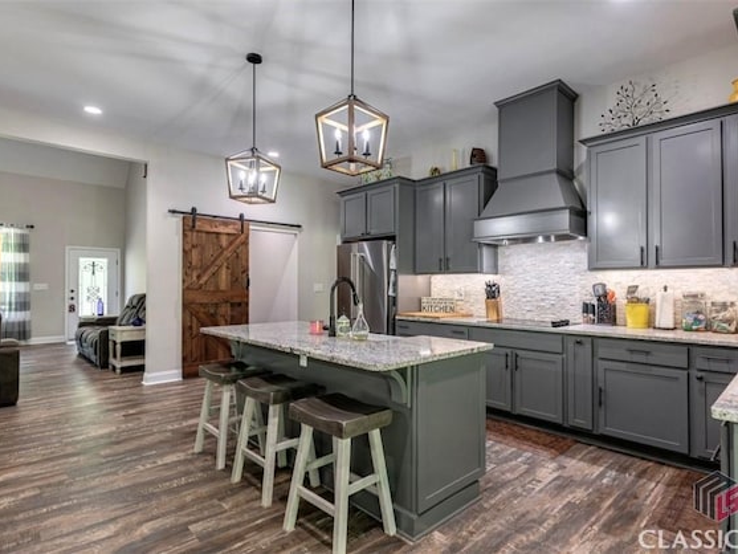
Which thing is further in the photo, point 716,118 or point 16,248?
point 16,248

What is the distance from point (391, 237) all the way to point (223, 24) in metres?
2.81

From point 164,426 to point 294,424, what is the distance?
1497 millimetres

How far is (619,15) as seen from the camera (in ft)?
8.95

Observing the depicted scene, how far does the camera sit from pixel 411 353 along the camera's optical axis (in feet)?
6.96

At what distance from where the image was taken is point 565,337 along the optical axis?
3.36 m

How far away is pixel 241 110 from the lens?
14.4 ft

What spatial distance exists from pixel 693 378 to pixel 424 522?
2.04 m

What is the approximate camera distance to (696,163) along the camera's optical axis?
3.02 m

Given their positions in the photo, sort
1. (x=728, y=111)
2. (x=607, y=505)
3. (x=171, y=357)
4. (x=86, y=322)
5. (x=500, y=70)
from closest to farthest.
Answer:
(x=607, y=505)
(x=728, y=111)
(x=500, y=70)
(x=171, y=357)
(x=86, y=322)

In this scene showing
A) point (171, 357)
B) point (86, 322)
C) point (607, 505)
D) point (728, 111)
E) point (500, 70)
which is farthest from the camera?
point (86, 322)

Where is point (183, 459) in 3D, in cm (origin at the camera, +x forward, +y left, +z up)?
(304, 131, -129)

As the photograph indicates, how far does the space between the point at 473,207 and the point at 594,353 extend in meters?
1.91

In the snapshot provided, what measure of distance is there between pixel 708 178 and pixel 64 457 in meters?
5.00

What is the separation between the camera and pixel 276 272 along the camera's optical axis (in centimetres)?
687

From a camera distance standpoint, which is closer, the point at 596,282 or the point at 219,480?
the point at 219,480

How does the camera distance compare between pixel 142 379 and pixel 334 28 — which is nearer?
pixel 334 28

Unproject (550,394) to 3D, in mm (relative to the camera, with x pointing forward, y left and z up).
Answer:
(3442, -1484, -957)

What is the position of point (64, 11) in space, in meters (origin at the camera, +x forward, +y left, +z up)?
(2.84, 2.00, 1.74)

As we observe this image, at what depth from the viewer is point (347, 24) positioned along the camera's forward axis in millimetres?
2909

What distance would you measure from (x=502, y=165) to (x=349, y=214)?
221 centimetres

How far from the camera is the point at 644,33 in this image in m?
2.94

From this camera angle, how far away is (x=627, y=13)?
2713 millimetres
